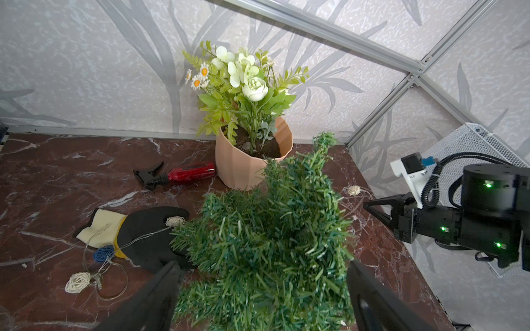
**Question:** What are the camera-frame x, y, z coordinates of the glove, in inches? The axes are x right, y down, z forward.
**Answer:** -10.4, 4.7, 15.7

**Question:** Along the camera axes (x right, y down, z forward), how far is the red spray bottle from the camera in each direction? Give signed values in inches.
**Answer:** -7.7, 0.8, 19.3

